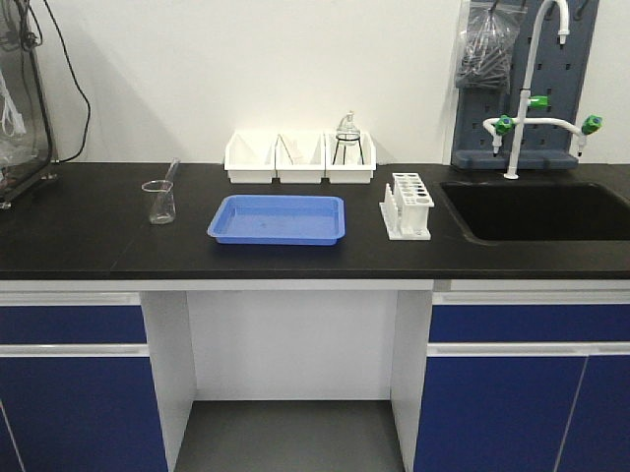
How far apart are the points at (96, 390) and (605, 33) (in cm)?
180.1
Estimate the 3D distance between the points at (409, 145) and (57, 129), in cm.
122.8
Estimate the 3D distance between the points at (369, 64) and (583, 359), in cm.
106.8
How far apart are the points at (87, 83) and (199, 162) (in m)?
0.445
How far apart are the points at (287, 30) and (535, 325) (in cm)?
113.7
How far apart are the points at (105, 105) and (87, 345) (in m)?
0.878
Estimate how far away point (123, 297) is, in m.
1.135
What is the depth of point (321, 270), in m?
1.070
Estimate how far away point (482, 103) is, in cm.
163.0
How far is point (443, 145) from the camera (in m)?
1.678
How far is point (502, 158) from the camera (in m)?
1.624
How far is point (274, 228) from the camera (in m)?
1.237
